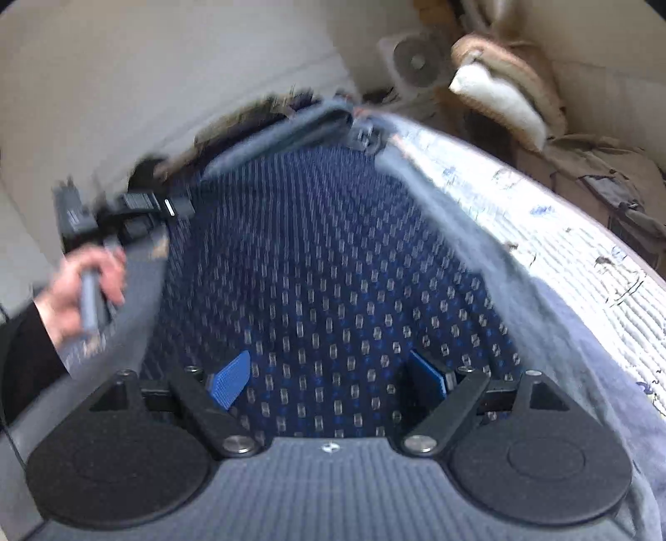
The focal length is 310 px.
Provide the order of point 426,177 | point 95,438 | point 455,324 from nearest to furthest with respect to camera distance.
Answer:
1. point 95,438
2. point 455,324
3. point 426,177

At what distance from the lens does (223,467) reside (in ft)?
0.165

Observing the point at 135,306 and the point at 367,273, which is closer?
the point at 367,273

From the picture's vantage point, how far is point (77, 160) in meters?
1.512

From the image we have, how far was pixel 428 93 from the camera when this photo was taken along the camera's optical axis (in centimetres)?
118.2

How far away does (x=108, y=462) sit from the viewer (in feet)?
0.140

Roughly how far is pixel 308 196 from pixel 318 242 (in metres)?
0.085

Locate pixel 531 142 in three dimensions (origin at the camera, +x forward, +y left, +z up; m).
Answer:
(0.615, -0.519, 0.353)

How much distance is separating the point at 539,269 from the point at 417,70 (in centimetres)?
131.6

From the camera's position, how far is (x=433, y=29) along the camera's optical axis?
1.025 m

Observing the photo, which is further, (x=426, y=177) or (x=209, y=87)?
(x=209, y=87)

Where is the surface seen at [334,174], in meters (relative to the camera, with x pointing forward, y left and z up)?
(0.341, -0.005, 0.119)

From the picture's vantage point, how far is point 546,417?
0.058 metres

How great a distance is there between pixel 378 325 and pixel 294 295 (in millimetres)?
63

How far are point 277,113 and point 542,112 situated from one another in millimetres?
745

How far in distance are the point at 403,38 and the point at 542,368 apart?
1.490 meters

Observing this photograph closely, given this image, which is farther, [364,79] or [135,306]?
[364,79]

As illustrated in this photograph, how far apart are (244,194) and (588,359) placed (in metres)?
0.367

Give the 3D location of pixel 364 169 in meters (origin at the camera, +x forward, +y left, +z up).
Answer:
(0.356, -0.042, 0.132)

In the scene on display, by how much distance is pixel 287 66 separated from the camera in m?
1.324

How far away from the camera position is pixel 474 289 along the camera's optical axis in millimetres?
181

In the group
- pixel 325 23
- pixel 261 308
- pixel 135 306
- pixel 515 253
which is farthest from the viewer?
pixel 325 23

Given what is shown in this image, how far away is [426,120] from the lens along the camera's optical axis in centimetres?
121.9
